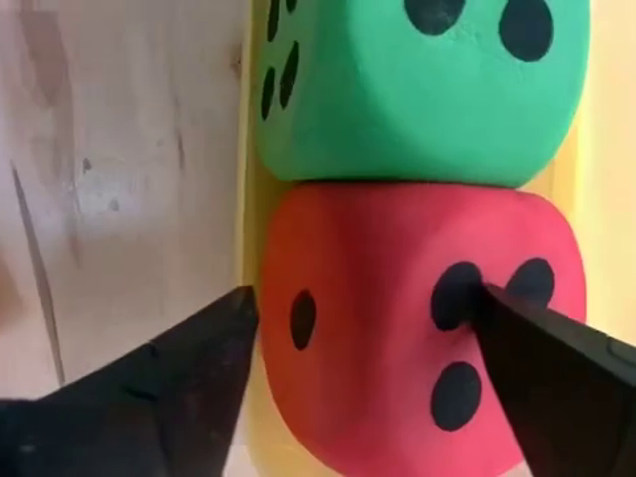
Question: What depth would a depth sensor at the camera report for the surface at column 500, row 353? Measure in mm. Digits only.
Answer: 92

Question: What depth would a depth sensor at the camera report for the pink-red die seen at column 422, row 330? Measure in mm. Digits only.
Answer: 93

Question: Distance of the surface at column 217, row 411 from the lens? Measure in mm. Digits only.
Answer: 80

Question: What distance separates the surface at column 25, row 263 from the camera? Measure in mm. Digits only.
Answer: 153

